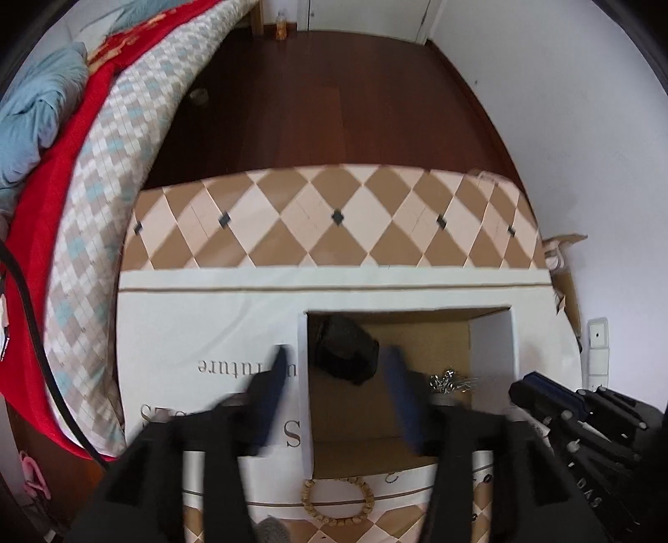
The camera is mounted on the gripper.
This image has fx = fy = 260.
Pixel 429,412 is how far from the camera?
around 7.8 cm

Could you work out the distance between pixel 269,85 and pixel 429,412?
around 131.0 cm

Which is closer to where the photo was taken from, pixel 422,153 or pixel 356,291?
pixel 356,291

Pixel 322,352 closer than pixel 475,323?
yes

